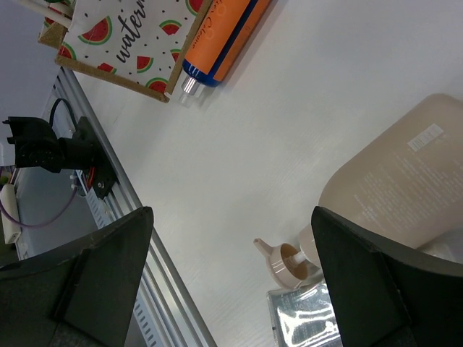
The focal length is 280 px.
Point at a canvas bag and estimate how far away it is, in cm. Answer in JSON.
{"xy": [129, 43], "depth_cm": 39.8}
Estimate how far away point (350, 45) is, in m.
0.29
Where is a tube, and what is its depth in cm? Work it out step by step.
Pixel: (230, 21)
Edges: (197, 34), (236, 57)
Apparent size = √((236 - 197)² + (57 - 34)²) = 45 px
Real size ≈ 5.6 cm
Depth = focal length × real size / apparent size = 280 × 5.6 / 45 = 34.8 cm
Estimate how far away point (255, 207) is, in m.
0.35
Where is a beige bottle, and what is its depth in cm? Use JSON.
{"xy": [399, 189], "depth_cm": 20.4}
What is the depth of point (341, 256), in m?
0.11
